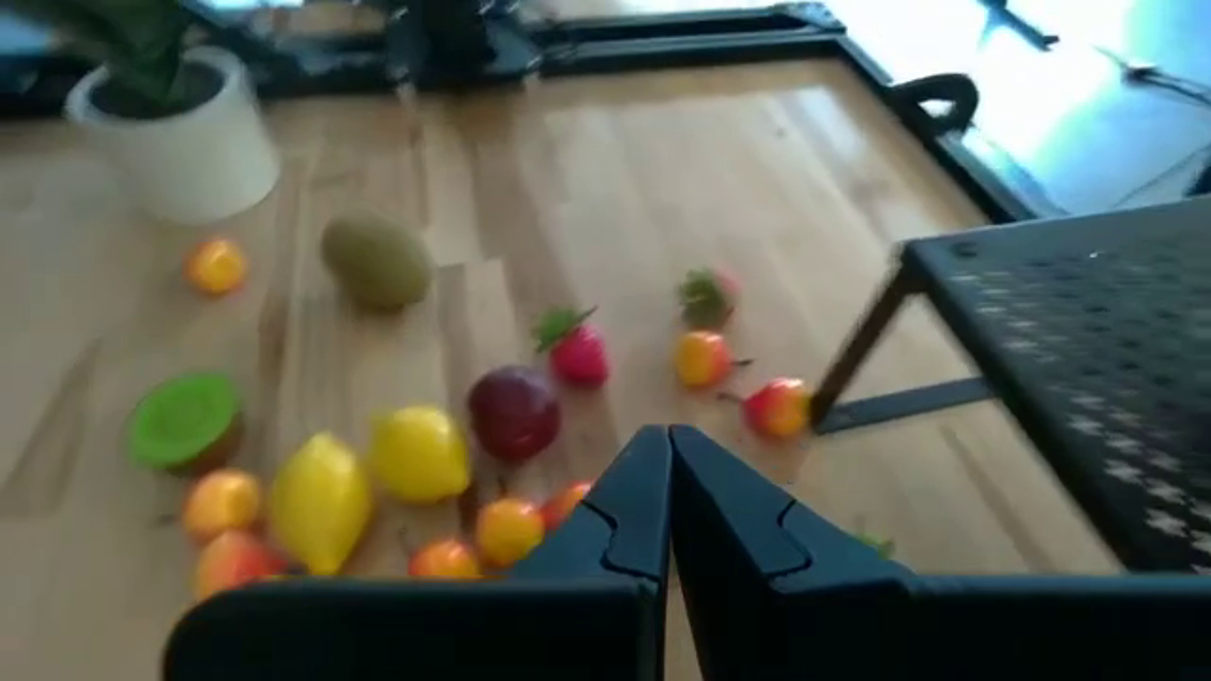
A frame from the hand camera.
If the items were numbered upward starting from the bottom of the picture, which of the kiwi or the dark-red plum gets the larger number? the kiwi
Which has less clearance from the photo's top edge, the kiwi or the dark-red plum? the kiwi
